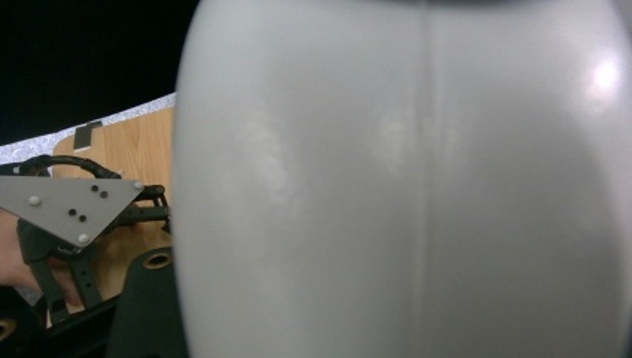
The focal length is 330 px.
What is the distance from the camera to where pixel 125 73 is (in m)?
1.098

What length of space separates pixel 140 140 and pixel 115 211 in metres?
0.237

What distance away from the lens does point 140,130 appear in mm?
449

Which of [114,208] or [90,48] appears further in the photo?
[90,48]

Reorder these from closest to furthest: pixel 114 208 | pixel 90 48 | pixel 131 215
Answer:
pixel 114 208 → pixel 131 215 → pixel 90 48

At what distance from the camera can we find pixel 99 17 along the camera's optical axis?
940mm

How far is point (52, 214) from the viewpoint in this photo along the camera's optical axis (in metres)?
0.207

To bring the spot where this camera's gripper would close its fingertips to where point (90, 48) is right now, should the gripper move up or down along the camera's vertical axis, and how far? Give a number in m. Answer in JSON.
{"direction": "up", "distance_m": 0.409}

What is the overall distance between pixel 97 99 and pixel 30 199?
3.716 feet

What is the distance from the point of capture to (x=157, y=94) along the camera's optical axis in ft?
3.960

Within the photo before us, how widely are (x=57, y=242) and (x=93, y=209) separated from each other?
0.050 meters

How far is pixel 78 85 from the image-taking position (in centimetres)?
106.4

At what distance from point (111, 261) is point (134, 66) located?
98.3cm

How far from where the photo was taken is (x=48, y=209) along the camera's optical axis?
206 millimetres

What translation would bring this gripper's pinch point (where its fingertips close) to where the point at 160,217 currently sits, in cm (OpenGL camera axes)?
(-15.5, -3.0, -19.2)

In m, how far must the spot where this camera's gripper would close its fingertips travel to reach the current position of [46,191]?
0.205

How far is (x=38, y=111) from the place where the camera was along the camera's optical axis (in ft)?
3.514

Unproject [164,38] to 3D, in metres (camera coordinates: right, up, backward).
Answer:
(-0.497, 0.464, -1.063)

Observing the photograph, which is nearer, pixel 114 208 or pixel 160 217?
pixel 114 208

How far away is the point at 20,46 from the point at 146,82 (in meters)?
0.337

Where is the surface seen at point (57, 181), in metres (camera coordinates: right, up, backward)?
(-0.170, -0.002, -0.212)

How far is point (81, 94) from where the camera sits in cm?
108.8

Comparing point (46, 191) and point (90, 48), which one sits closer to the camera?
point (46, 191)

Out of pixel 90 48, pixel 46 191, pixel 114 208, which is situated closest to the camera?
pixel 46 191

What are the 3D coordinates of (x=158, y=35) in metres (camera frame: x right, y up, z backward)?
(-0.509, 0.466, -1.046)

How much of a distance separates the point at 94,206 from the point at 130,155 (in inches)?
8.62
